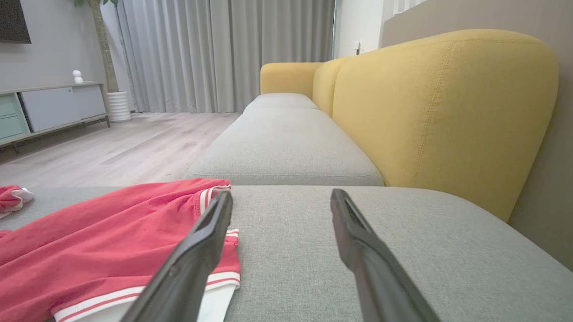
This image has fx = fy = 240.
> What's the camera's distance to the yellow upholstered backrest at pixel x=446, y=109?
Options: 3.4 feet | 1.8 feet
1.8 feet
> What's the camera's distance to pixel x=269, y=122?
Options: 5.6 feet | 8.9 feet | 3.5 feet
3.5 feet
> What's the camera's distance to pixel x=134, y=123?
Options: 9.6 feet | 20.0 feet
9.6 feet
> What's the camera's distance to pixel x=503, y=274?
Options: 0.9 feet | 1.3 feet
0.9 feet
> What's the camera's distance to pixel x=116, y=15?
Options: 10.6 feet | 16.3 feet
10.6 feet
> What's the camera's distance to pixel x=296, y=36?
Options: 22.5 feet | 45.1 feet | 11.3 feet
11.3 feet
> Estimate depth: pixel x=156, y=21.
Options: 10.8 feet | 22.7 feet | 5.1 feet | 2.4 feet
10.8 feet
